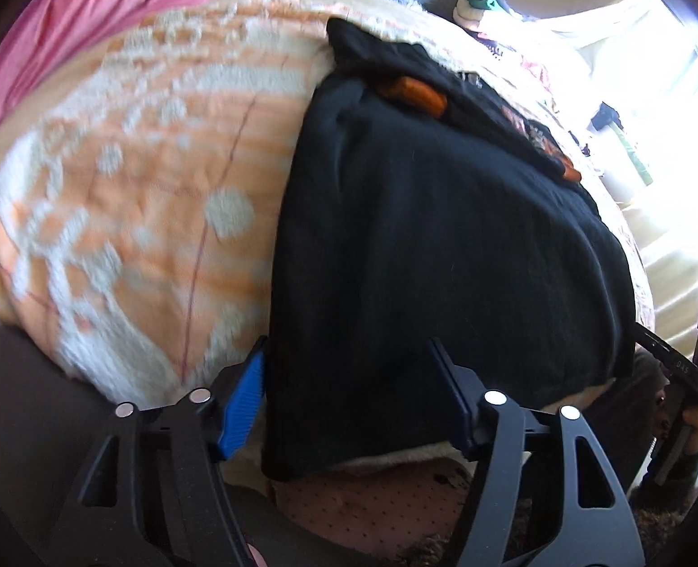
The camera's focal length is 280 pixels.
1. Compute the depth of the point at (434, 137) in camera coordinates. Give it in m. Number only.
0.161
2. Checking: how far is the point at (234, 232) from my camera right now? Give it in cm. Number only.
11.3
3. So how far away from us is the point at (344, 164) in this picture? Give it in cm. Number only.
12.5
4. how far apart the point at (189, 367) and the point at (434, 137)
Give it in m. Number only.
0.192
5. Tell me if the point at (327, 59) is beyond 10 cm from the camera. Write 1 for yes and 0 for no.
1
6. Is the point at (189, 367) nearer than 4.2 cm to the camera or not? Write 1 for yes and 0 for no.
0
